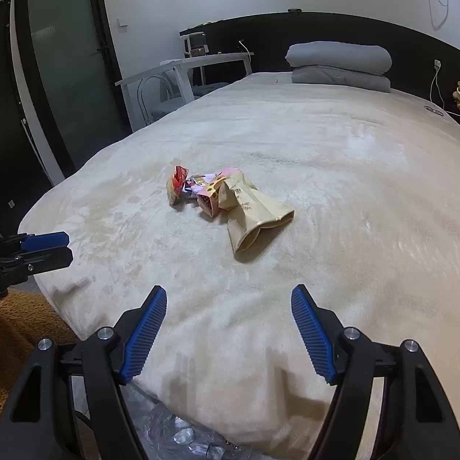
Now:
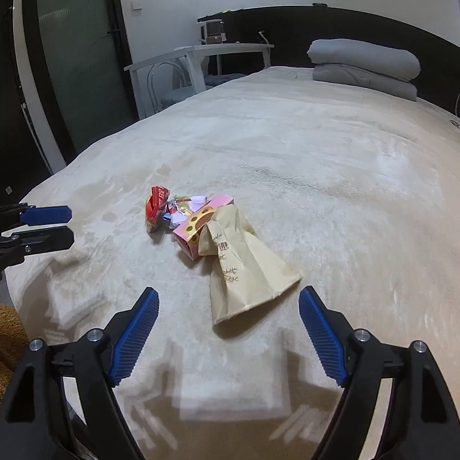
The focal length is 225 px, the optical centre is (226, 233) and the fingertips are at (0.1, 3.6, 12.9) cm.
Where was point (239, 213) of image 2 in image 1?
[244, 176]
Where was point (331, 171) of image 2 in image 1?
[309, 150]
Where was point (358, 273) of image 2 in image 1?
[334, 208]
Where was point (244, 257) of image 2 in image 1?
[253, 198]
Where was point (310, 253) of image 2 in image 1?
[298, 201]
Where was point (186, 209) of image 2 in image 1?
[202, 182]
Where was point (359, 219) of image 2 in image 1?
[333, 179]
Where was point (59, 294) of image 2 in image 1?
[94, 262]
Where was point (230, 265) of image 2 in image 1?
[244, 201]
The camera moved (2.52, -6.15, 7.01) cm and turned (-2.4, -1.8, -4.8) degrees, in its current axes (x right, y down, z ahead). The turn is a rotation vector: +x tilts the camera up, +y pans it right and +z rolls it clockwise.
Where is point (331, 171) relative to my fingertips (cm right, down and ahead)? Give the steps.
Same point in image 1: (309, 150)
Lens distortion: too large to triangulate
Estimated depth ~ 26.4 cm
Right of the camera ~ 13.7 cm
Down from the camera ~ -8.1 cm
From the fingertips = (right, down, depth) - fingertips = (13.7, -8.1, 26.4) - (0.1, 3.6, 12.9) = (13.6, -11.7, 13.5) cm
Would the fingertips close on that exact spot? no
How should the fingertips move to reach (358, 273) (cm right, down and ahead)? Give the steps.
Same point in image 1: (334, 208)
Lens distortion: too large to triangulate
Estimated depth ~ 16.8 cm
Right of the camera ~ 11.3 cm
Down from the camera ~ 3.4 cm
From the fingertips = (right, down, depth) - fingertips = (11.3, 3.4, 16.8) - (0.1, 3.6, 12.9) = (11.2, -0.2, 3.9) cm
Would the fingertips close on that exact spot? no
